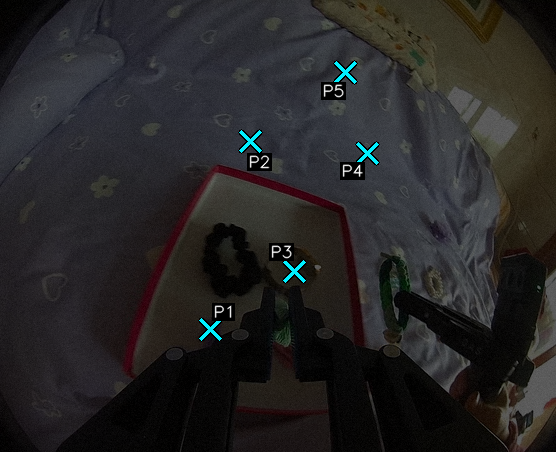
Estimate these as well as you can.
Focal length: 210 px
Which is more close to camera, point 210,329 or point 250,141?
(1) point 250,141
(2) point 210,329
2
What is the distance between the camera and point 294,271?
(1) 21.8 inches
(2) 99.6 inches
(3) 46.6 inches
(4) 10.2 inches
4
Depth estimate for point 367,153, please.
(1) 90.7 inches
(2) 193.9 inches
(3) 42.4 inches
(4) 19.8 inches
4
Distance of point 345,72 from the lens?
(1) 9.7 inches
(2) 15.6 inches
2
